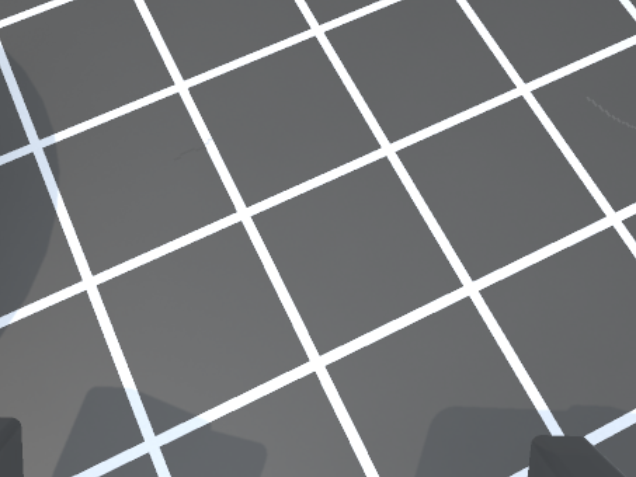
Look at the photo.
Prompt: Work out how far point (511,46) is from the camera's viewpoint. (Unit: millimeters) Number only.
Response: 163

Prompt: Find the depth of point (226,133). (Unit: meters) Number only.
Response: 0.152

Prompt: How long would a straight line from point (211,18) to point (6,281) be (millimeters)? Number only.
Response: 82

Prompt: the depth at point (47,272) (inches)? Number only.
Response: 5.5

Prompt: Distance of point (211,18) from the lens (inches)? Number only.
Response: 6.4

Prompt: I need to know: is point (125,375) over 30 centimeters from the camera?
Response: no

